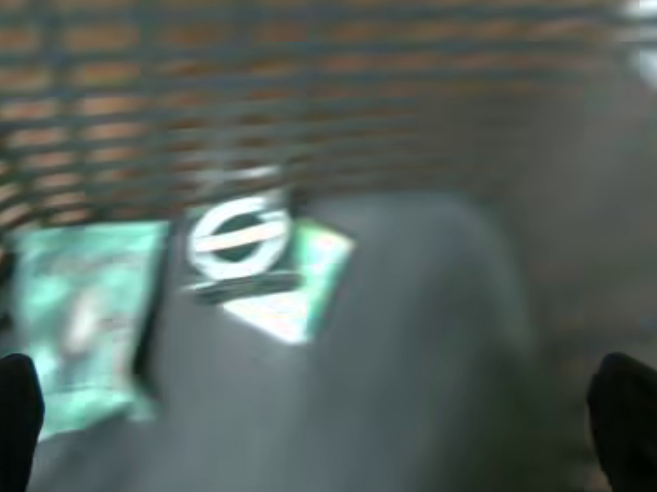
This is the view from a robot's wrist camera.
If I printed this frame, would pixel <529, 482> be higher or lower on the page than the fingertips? lower
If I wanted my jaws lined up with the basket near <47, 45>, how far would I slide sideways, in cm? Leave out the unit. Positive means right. -10.1
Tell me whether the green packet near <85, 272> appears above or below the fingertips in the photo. above
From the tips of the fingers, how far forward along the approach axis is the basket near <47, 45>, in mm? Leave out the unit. 148
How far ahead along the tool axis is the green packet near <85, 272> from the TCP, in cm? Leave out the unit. 20.4
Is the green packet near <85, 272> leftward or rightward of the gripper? left
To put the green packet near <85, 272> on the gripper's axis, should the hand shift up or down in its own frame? down
